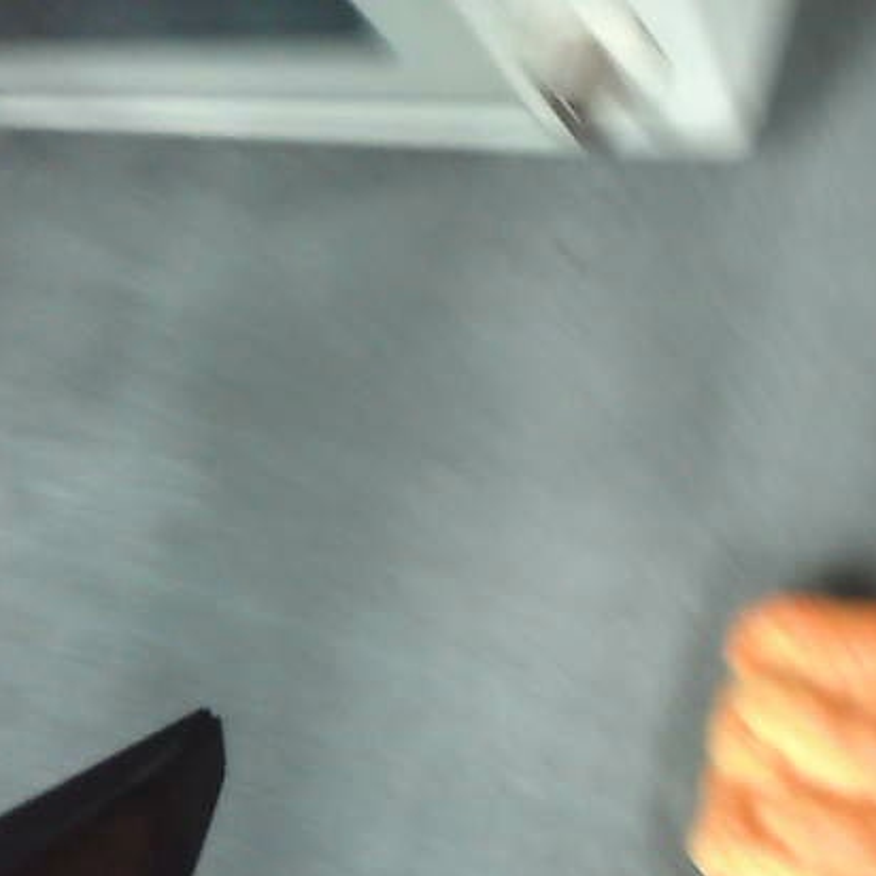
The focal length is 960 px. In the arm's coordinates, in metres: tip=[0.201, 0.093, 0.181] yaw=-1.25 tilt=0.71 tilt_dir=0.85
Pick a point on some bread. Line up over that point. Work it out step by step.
Bread: at (823, 798)
Spot straight below the gripper: (780, 737)
Offset right in the picture ~ 0.010 m
Offset up in the picture ~ -0.014 m
Picture right, in the arm's axes = (cos(yaw), sin(yaw)) = (cos(-1.25), sin(-1.25)) = (0.315, -0.949)
Picture up, in the arm's axes = (-sin(yaw), cos(yaw)) = (0.949, 0.315)
Move = offset right * picture right + offset up * picture up = 0.010 * (0.315, -0.949) + (-0.014) * (0.949, 0.315) = (-0.010, -0.014) m
Target = tip + move = (0.201, 0.093) + (-0.010, -0.014) = (0.191, 0.079) m
Distance to move = sqrt((-0.010)**2 + (-0.014)**2) = 0.017 m
Lined up before the move (within 0.02 m)? 0.017 < 0.02, so yes
